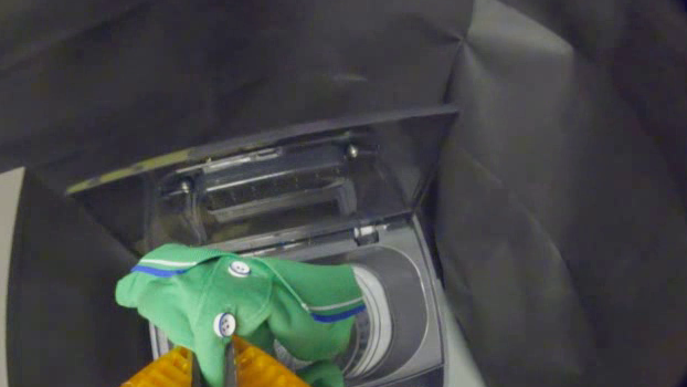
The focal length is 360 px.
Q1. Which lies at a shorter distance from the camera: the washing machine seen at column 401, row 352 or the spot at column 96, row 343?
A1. That's the spot at column 96, row 343.

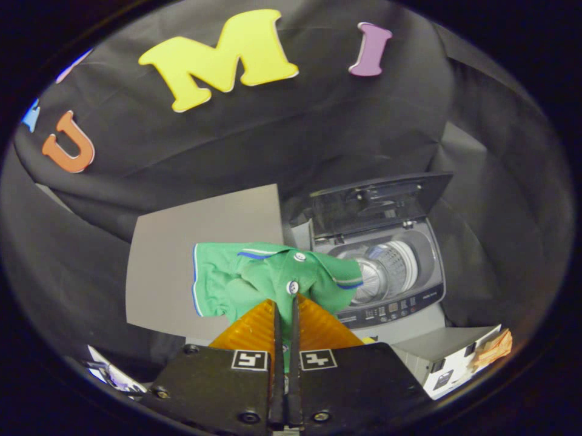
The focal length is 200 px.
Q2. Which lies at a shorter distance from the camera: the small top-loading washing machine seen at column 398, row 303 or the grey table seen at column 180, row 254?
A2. That's the grey table.

